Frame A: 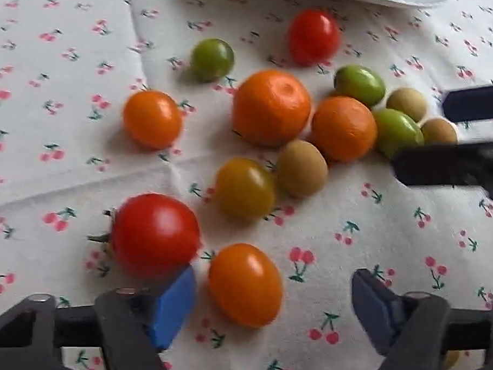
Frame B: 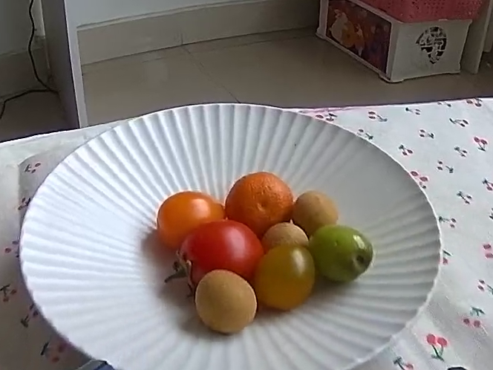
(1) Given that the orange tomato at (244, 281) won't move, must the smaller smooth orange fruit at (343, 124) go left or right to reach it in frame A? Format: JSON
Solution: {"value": "left"}
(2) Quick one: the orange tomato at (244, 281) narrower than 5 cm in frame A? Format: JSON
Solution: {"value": true}
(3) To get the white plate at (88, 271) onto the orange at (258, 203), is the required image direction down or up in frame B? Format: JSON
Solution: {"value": "up"}
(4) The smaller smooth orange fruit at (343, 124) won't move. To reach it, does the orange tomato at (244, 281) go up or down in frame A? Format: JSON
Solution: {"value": "up"}
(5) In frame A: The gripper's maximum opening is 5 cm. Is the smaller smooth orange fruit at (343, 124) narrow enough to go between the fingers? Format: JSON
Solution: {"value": true}
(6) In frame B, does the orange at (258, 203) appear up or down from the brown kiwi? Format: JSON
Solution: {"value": "up"}
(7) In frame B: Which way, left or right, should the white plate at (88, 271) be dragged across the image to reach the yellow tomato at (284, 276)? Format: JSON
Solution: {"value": "right"}
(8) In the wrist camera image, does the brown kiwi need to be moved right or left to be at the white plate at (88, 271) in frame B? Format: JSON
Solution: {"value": "left"}
